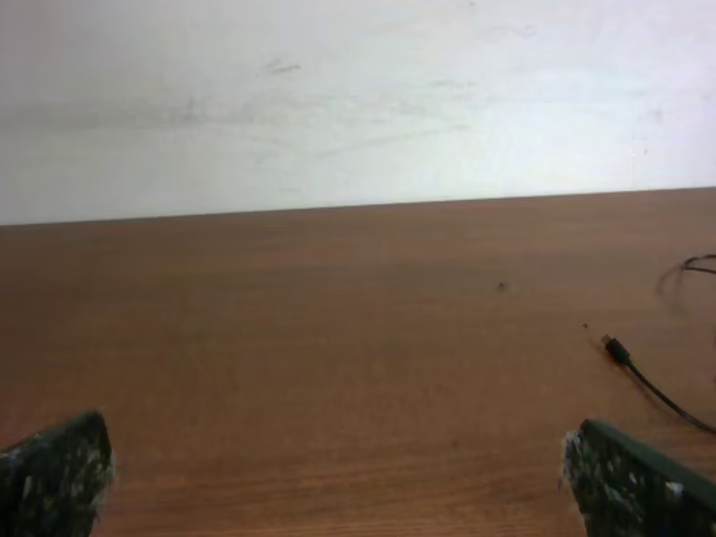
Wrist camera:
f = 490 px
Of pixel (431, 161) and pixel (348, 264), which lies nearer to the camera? pixel (348, 264)
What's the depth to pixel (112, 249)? 54.2 cm
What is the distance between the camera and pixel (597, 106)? 58.5 cm
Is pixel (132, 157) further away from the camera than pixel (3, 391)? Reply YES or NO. YES
